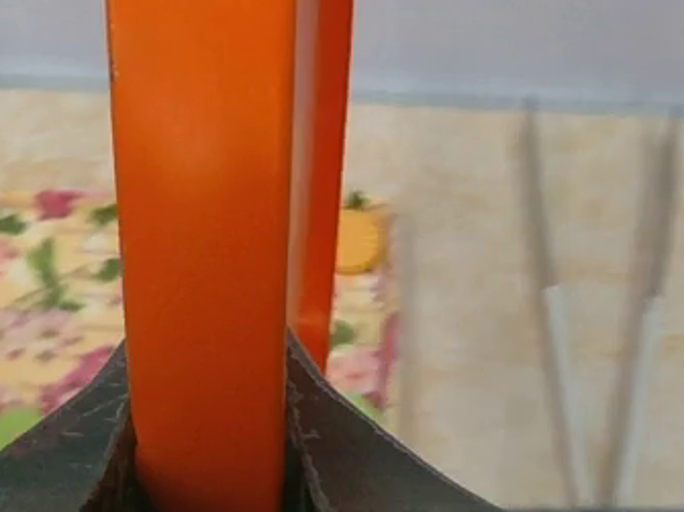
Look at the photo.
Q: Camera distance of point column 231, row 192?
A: approximately 8.7 centimetres
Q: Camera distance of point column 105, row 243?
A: approximately 59.7 centimetres
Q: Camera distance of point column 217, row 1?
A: approximately 8.0 centimetres
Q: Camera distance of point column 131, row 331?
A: approximately 9.4 centimetres
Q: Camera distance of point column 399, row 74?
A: approximately 64.5 centimetres
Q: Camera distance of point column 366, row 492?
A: approximately 8.0 centimetres
